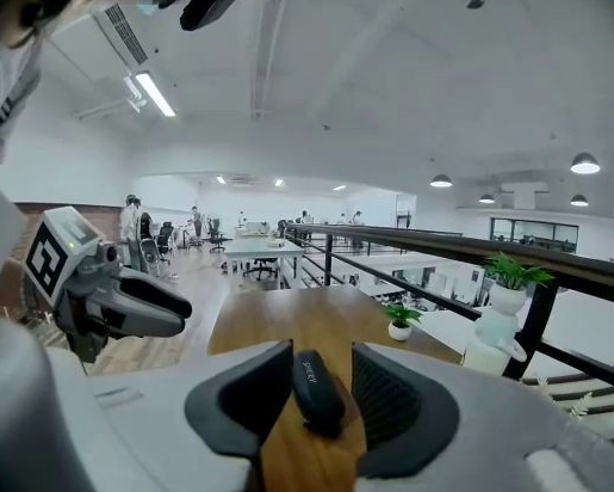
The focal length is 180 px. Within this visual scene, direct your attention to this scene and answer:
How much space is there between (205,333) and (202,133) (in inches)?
153.91

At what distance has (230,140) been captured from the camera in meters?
3.475

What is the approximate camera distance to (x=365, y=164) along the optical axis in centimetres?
400.3

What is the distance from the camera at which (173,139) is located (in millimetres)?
3226

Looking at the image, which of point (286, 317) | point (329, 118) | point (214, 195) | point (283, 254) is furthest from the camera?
point (214, 195)

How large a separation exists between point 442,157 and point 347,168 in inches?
103.91

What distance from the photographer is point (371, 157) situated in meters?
3.942

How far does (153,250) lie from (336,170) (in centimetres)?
410.1

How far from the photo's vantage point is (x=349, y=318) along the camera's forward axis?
53.2 centimetres

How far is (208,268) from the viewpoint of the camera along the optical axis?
12.737 ft

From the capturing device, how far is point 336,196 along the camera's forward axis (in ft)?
17.564

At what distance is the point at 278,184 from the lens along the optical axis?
5060 mm

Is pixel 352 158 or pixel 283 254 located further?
pixel 352 158

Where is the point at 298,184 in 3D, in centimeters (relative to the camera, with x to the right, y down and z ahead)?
(-25.1, -177.6, 513.1)

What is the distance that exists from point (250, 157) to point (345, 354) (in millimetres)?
4138

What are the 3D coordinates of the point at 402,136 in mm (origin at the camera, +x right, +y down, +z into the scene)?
(2183, -2602, 3595)

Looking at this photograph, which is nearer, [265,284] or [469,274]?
[265,284]

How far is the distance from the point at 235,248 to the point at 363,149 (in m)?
3.667

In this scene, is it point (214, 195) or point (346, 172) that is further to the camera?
point (214, 195)

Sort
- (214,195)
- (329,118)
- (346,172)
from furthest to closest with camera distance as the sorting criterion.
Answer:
(214,195) → (346,172) → (329,118)

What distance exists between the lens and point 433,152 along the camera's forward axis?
3749 mm

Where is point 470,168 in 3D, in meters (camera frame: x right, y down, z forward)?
(4.495, -2.248, 3.757)

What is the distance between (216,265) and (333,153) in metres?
3.753
